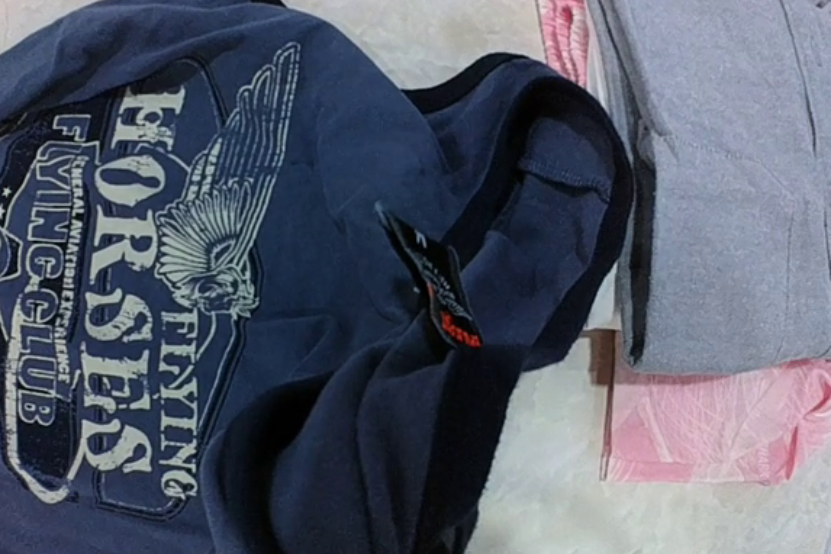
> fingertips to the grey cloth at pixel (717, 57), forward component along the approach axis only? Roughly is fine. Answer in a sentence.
Moving straight along its axis, the tool tip reaches the level of the grey cloth at pixel (717, 57) after 14 centimeters.
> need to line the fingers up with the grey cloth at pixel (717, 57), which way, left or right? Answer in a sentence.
Measured against the claw, the grey cloth at pixel (717, 57) lies right.
